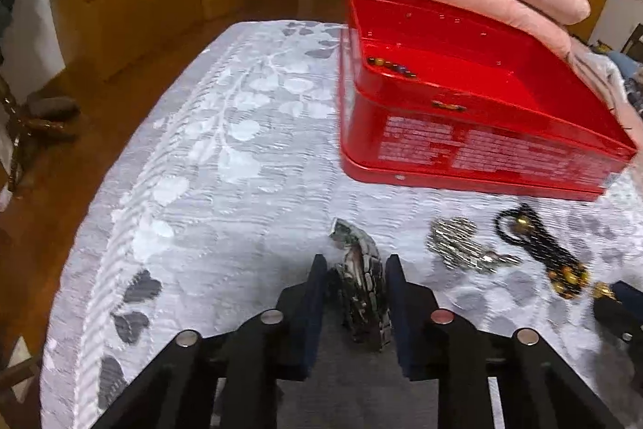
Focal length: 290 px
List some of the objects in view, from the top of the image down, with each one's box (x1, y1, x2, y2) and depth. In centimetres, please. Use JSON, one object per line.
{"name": "black beaded necklace", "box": [494, 204, 589, 299], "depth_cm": 13.3}
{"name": "silver chain necklace", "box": [426, 217, 521, 274], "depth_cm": 14.5}

